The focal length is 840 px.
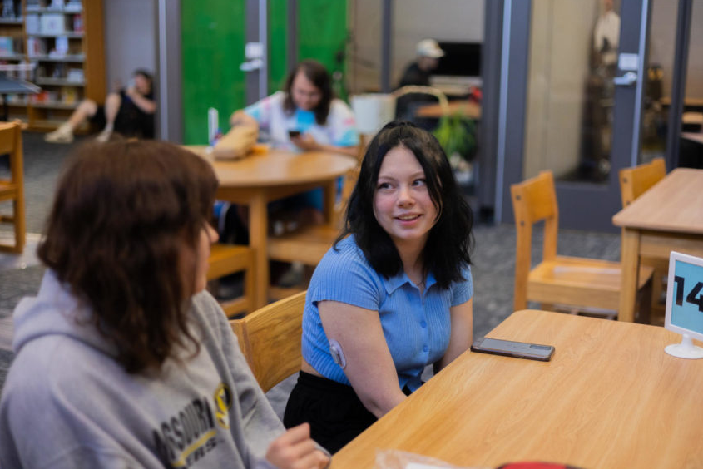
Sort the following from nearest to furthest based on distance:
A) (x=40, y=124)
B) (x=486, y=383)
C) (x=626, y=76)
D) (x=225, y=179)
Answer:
(x=486, y=383) < (x=225, y=179) < (x=626, y=76) < (x=40, y=124)

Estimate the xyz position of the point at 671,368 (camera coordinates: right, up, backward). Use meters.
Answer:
(0.61, -0.26, -1.60)

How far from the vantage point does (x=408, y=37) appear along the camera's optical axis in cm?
654

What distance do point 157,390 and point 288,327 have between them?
69 centimetres

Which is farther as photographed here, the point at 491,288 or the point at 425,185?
the point at 491,288

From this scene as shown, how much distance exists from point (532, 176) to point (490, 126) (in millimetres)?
464

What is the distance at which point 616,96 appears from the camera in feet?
18.1

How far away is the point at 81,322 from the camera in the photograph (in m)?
0.99

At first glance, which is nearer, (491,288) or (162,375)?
(162,375)

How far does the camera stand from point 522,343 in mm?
1719

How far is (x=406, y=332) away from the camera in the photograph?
1722 millimetres

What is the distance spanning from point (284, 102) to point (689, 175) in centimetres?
209

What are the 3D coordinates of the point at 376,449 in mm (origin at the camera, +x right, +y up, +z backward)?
(37, -314, -1222)

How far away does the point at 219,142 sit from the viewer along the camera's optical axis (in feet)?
13.9

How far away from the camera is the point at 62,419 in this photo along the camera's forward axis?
0.95m

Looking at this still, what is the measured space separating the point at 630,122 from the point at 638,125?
2.2 inches

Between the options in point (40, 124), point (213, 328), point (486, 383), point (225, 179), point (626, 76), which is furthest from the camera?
point (40, 124)

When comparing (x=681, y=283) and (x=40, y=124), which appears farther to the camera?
(x=40, y=124)

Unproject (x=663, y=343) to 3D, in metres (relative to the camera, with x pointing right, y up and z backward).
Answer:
(0.65, -0.23, -1.75)

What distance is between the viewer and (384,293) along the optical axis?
1.70 metres

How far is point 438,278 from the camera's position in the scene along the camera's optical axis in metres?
1.78

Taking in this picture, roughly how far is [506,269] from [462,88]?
2.06 meters

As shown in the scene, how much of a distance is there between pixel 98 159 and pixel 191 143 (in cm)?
621
